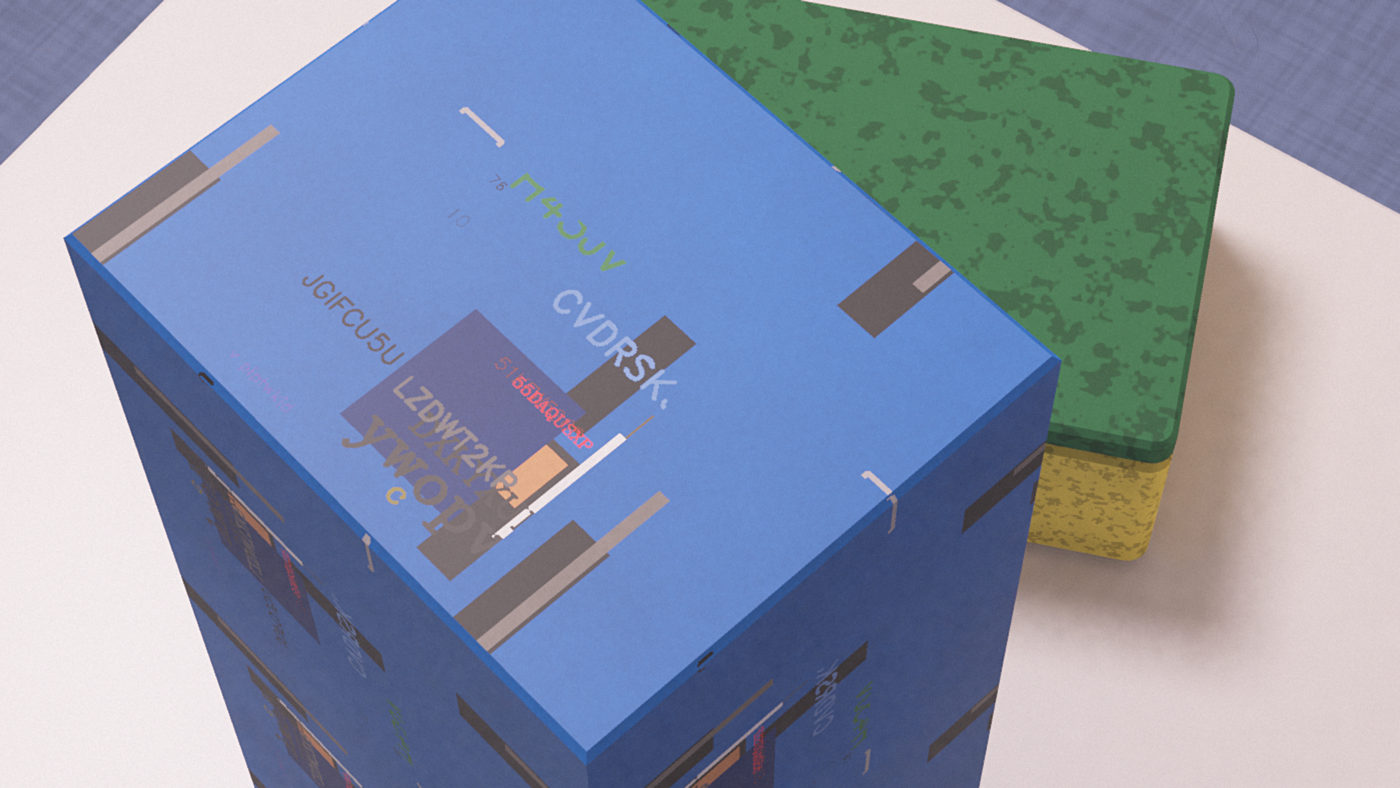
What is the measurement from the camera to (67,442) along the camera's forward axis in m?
0.493

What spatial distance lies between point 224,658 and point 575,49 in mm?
113

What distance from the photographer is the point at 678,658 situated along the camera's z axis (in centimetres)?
28.7

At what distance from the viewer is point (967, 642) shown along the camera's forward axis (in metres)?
0.349

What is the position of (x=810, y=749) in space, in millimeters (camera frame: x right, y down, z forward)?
(12, 40, 332)

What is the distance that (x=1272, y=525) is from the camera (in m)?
0.484

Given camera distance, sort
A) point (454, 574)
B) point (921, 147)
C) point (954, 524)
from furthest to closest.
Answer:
1. point (921, 147)
2. point (954, 524)
3. point (454, 574)

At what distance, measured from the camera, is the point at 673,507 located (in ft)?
0.968

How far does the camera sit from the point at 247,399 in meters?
0.302

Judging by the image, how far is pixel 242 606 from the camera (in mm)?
362

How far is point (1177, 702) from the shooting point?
468 mm

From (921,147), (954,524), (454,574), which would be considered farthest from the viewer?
(921,147)

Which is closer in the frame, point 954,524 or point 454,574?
point 454,574

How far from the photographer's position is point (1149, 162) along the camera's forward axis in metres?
0.473

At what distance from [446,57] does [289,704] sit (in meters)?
0.098

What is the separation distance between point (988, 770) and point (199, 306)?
19.5 cm

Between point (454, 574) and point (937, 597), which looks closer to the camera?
point (454, 574)

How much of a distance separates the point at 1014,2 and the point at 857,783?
132.2cm

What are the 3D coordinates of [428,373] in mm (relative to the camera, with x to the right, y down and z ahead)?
(-28, -2, 303)

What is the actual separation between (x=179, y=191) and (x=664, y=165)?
0.052 metres

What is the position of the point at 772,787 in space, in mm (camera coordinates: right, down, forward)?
(8, 44, 331)

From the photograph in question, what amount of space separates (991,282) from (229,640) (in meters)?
0.142
